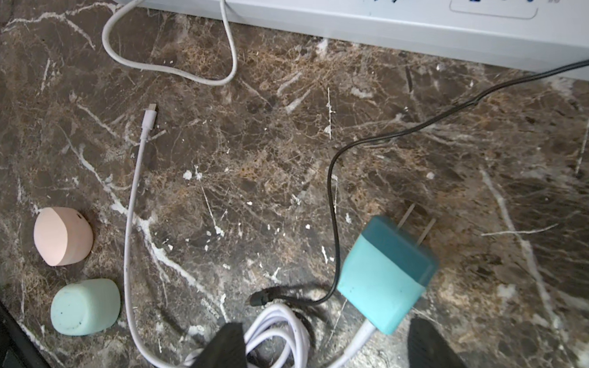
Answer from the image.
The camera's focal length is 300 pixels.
the spot at [341, 277] distance from lens	164 mm
closer to camera (the spot at [230, 280] vs the long grey power strip at pixel [362, 5])	the long grey power strip at pixel [362, 5]
the teal wall adapter at pixel [386, 276] depth (from camera)	151 mm
farther from lens, the spot at [387, 280] or the spot at [288, 274]	the spot at [288, 274]
camera proximity the spot at [227, 13] vs the spot at [496, 56]	the spot at [496, 56]
the spot at [230, 280] / the teal wall adapter at pixel [386, 276] distance	126 mm
the spot at [568, 291] depth	135 mm
